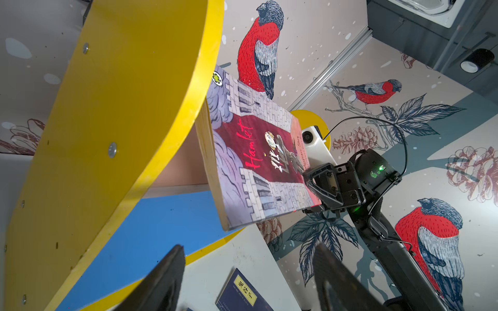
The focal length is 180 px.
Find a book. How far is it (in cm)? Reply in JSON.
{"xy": [251, 144], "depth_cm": 16.5}
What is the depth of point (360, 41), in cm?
77.1
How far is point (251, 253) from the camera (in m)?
0.746
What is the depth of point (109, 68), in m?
0.142
